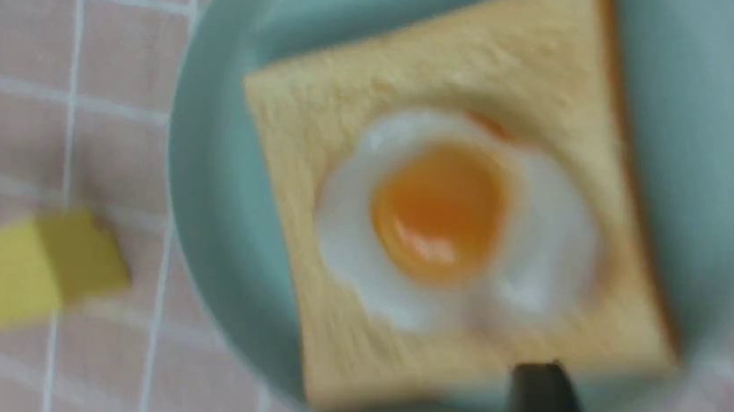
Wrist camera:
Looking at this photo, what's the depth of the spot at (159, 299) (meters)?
Maybe 0.310m.

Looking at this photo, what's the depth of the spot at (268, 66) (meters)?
Maybe 0.257m.

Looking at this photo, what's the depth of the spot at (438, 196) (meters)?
Maybe 0.227m.

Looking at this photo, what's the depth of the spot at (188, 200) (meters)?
Maybe 0.278m.

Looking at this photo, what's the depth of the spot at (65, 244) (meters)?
Maybe 0.289m.

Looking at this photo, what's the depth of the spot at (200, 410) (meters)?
Maybe 0.311m.

